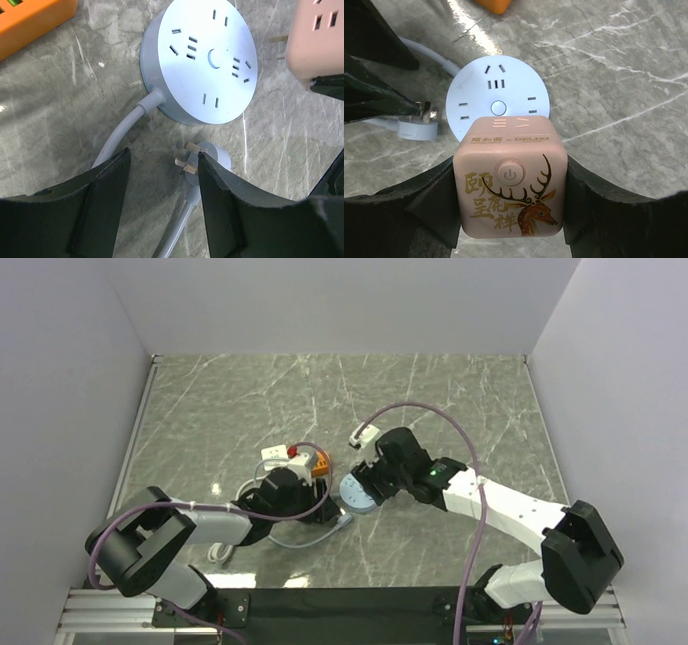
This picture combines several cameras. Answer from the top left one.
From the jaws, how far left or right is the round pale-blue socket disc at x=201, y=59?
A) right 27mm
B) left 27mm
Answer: A) right 27mm
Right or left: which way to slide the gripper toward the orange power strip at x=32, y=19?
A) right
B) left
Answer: B) left
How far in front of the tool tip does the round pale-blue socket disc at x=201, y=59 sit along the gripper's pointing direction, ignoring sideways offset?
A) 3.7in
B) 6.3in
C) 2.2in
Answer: C) 2.2in
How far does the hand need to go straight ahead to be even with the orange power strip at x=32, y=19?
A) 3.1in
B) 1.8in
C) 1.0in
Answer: C) 1.0in
